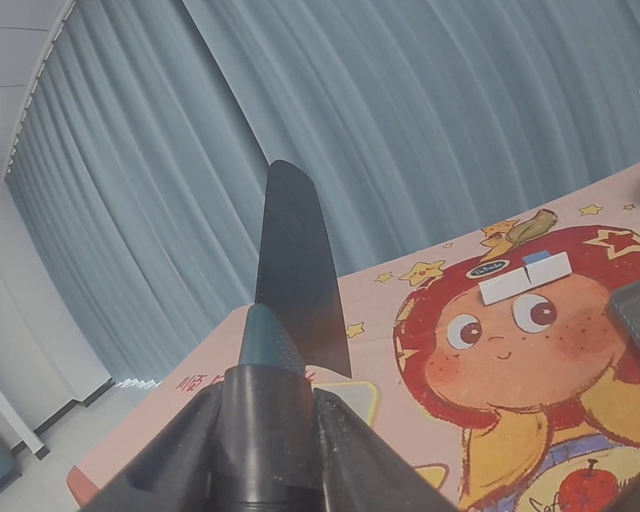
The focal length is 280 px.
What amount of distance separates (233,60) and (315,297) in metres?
1.21

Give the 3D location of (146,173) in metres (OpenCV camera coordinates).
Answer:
(-0.938, -0.455, 1.312)

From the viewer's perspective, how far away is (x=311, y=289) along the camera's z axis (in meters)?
0.13

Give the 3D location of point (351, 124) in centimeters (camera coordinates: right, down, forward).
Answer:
(13.1, -49.3, 100.6)

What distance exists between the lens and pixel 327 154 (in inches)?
39.85

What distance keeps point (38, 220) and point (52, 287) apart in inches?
30.12

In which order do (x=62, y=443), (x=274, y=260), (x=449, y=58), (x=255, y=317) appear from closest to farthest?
(x=255, y=317) < (x=274, y=260) < (x=449, y=58) < (x=62, y=443)

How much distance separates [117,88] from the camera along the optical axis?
1139mm

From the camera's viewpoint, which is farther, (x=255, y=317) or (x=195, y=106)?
(x=195, y=106)

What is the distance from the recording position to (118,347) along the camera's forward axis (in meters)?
2.12

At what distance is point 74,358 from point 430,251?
3449 millimetres

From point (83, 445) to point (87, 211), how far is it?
6.325ft

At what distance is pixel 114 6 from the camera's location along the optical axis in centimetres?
94.2

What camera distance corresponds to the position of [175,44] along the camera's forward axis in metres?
0.98

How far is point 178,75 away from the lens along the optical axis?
1.04m

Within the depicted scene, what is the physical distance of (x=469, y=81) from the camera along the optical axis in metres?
0.81

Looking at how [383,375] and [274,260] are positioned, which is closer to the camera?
[274,260]

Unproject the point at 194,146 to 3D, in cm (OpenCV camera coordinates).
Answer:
(-57.3, -51.2, 116.0)

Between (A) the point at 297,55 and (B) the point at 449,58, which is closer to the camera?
(B) the point at 449,58

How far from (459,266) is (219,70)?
3.859 ft

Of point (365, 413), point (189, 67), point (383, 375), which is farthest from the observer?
point (189, 67)

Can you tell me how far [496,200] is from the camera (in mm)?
936

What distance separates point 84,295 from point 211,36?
240.5 cm
